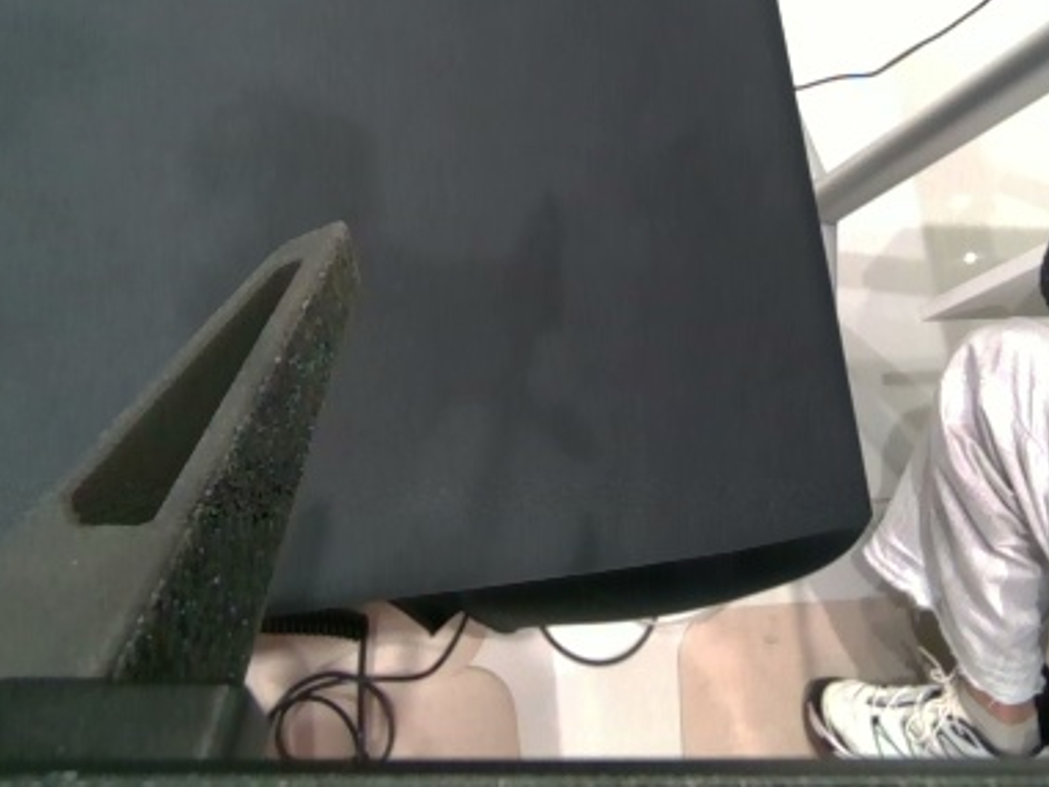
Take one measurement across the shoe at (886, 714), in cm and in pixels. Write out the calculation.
Real size ≈ 18.0 cm
Edge pixels: (808, 714), (965, 714)
Apparent size = 965 - 808 = 157 px
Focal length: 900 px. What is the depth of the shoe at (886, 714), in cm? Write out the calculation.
Distance = focal length * real size / apparent size = 900 * 18.0 / 157 = 103.2 cm
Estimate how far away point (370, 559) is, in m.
0.318
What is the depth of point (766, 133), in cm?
43.0
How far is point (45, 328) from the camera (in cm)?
29.9
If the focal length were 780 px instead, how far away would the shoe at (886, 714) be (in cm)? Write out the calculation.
Distance = focal length * real size / apparent size = 780 * 18.0 / 157 = 89.4 cm
